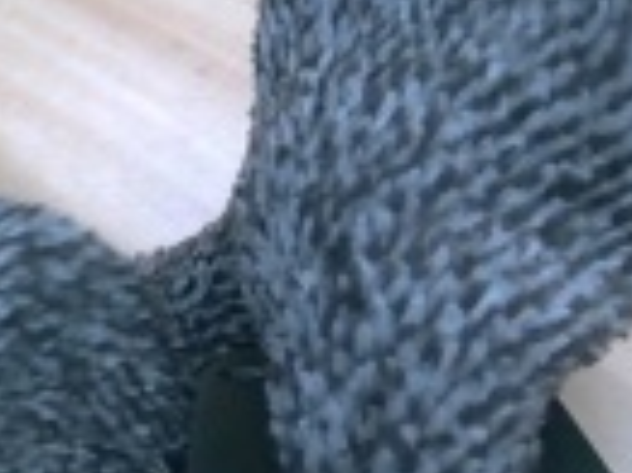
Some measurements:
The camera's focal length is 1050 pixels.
Is it more than 40 millimetres from the camera to pixel (219, 451)? Write 1 for yes and 0 for no.
Answer: 1
I'd like the distance from the camera to pixel (407, 378). (in mm)
Answer: 76 millimetres.
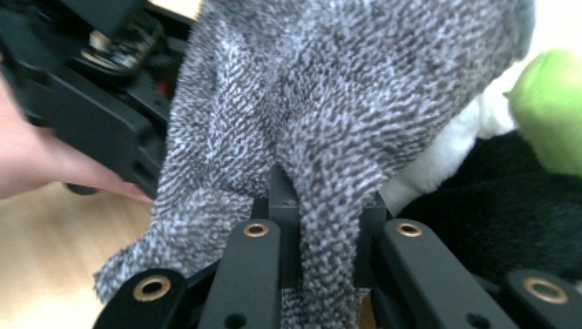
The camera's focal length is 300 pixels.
Is it more than 200 millimetres from the camera to pixel (328, 94)? Write 1 for yes and 0 for no.
Answer: 0
I'd like the distance from the camera to pixel (303, 97). (in mm)
Answer: 86 millimetres.
